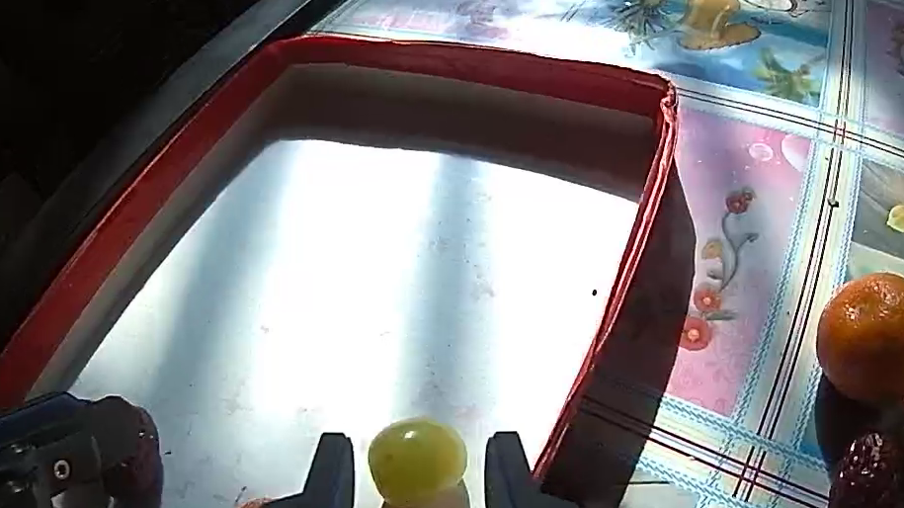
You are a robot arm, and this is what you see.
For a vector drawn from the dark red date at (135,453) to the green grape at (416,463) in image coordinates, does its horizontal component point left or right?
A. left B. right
B
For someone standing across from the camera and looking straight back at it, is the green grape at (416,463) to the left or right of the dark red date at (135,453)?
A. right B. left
B
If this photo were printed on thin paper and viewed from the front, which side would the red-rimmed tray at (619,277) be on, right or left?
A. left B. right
B
